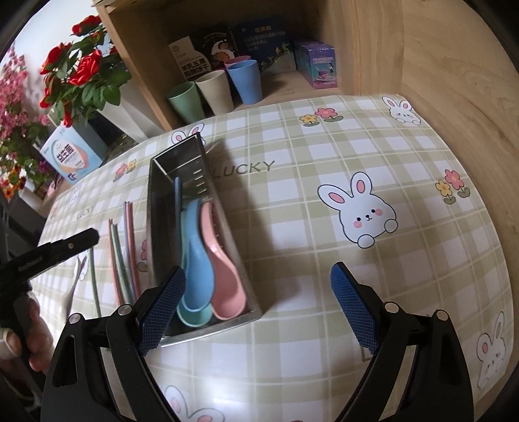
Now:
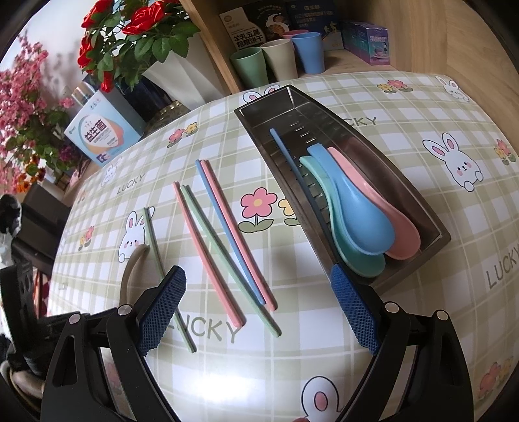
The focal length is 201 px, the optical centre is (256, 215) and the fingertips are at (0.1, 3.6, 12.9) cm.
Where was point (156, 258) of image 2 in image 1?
[92, 280]
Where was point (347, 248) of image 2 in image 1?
[181, 301]
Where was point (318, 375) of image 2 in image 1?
[172, 385]
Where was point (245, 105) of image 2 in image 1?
[161, 153]
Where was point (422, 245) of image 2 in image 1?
[243, 310]
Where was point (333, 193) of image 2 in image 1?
[186, 251]
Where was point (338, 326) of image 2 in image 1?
[183, 354]
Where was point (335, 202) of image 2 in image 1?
[187, 259]
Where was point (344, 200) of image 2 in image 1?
[191, 259]
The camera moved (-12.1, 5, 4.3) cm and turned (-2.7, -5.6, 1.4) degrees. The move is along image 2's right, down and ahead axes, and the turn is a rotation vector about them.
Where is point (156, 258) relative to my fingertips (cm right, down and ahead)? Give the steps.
Match in image 1: (92, 280)
Lens distortion: too large to triangulate
Depth ~ 23.0 cm
Right of the camera ~ -12.7 cm
Down from the camera ~ 5.5 cm
From the fingertips = (right, down, depth) - fingertips = (-12.7, 5.5, 23.0) - (0.1, 3.6, 12.9) = (-12.8, 1.9, 10.1) cm
Is that point where the fingertips would close? no
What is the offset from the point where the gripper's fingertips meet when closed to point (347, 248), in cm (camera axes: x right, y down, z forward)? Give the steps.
Match in image 1: (181, 301)
Lens distortion: too large to triangulate
Depth ~ 13.6 cm
Right of the camera ~ 6.8 cm
Down from the camera ~ 2.4 cm
From the fingertips = (right, down, depth) - fingertips = (6.8, 2.4, 13.6) - (0.1, 3.6, 12.9) = (6.7, -1.2, 0.7) cm
Is that point where the fingertips would close? no
